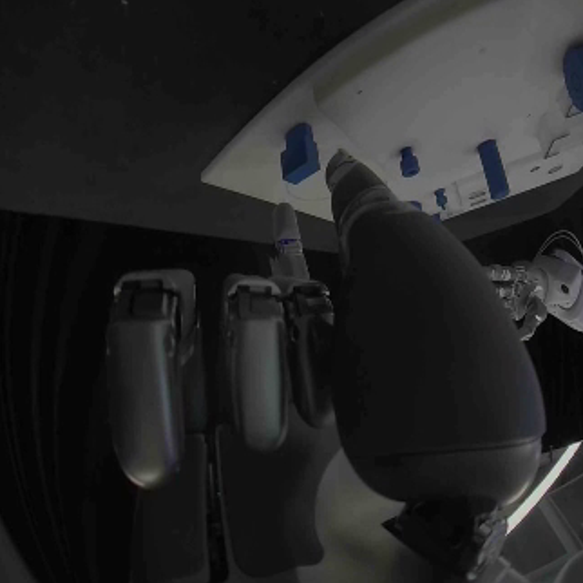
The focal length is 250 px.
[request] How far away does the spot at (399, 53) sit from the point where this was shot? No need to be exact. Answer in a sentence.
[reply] In this image, the depth of the spot at (399, 53) is roughly 78 mm.
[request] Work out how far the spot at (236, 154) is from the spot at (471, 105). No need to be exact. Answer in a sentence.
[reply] The spot at (471, 105) lies at a distance from the spot at (236, 154) of about 159 mm.
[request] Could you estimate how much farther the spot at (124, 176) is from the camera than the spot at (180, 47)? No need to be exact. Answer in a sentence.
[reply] Compared with the spot at (180, 47), the spot at (124, 176) is farther from the lens by 78 mm.
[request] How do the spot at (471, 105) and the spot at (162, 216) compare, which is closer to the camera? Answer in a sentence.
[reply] The nearer to the camera, of the spot at (471, 105) and the spot at (162, 216), is the spot at (471, 105).
